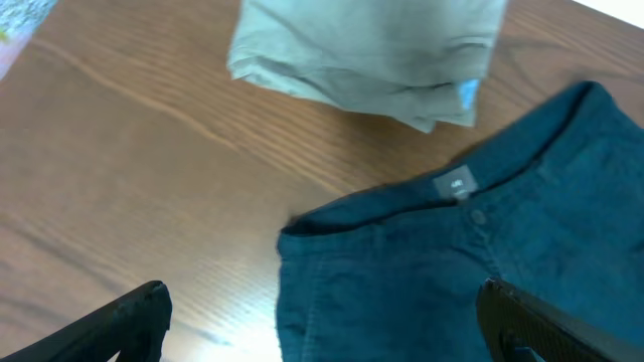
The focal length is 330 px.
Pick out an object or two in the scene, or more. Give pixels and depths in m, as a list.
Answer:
- button (478, 217): 0.358 m
- label (458, 185): 0.363 m

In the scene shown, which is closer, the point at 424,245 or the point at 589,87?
the point at 424,245

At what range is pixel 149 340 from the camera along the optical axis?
3.35 inches

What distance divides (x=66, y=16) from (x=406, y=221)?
0.48 m

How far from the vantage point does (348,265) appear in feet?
1.15

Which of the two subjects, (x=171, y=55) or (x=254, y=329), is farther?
(x=171, y=55)

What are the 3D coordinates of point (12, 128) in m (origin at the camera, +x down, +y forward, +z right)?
(-0.063, 0.375, -0.362)

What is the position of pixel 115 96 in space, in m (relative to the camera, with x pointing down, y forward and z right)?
(-0.102, 0.382, -0.247)

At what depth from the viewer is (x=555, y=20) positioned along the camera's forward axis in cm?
39.6

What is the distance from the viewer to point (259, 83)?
0.38 m

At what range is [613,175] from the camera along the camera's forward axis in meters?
0.36

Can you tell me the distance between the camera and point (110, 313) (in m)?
0.07

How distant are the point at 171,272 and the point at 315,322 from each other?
0.16m

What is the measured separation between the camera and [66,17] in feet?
1.31

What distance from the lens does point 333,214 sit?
14.15 inches

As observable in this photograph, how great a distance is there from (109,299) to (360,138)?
1.064ft

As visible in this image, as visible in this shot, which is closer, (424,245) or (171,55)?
(424,245)

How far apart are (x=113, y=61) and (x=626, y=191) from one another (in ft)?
2.01
